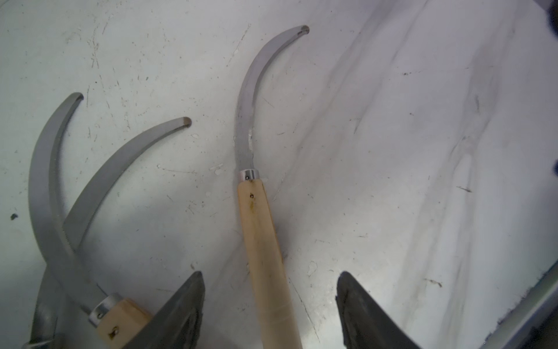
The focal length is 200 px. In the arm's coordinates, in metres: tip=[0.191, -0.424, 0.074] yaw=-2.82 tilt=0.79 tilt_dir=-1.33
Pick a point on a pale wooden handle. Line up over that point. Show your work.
Pale wooden handle: at (259, 236)
Where the gripper would land: (270, 272)
Error right in the image ≈ -0.008 m
Error up in the image ≈ 0.022 m
Image right, in the arm's axes = (cos(yaw), sin(yaw)) = (cos(-2.82), sin(-2.82)) = (-0.949, -0.316)
Image up, in the arm's axes = (-sin(yaw), cos(yaw)) = (0.316, -0.949)
Move = error right · image right + error up · image up = -0.008 · (-0.949, -0.316) + 0.022 · (0.316, -0.949) = (0.015, -0.018) m
Goal = tip + move = (0.191, -0.424) + (0.015, -0.018) = (0.206, -0.442) m
Distance to move = √(0.015² + (-0.018)²) = 0.023 m
Lined up to begin with (within 0.02 m)? 0.023 ≥ 0.02, so no
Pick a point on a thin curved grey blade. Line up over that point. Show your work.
Thin curved grey blade: at (246, 99)
Where the gripper would land: (270, 272)
Error right in the image ≈ -0.022 m
Error up in the image ≈ 0.133 m
Image right, in the arm's axes = (cos(yaw), sin(yaw)) = (cos(-2.82), sin(-2.82)) = (-0.949, -0.316)
Image up, in the arm's axes = (-sin(yaw), cos(yaw)) = (0.316, -0.949)
Move = error right · image right + error up · image up = -0.022 · (-0.949, -0.316) + 0.133 · (0.316, -0.949) = (0.063, -0.119) m
Goal = tip + move = (0.191, -0.424) + (0.063, -0.119) = (0.254, -0.543) m
Distance to move = √(0.063² + (-0.119)²) = 0.135 m
Lined up to begin with (within 0.02 m)? 0.135 ≥ 0.02, so no
